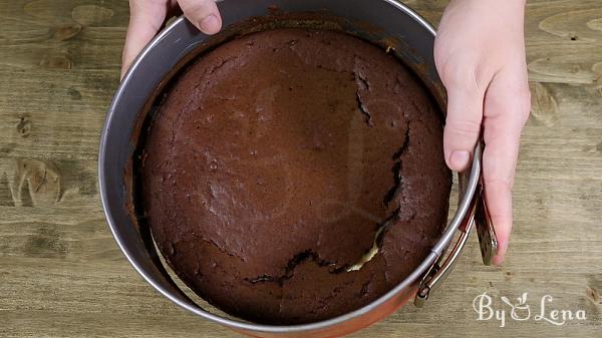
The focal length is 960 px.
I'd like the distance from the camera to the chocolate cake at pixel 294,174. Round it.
~69 cm

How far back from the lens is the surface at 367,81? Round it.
~72 cm

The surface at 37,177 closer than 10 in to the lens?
no

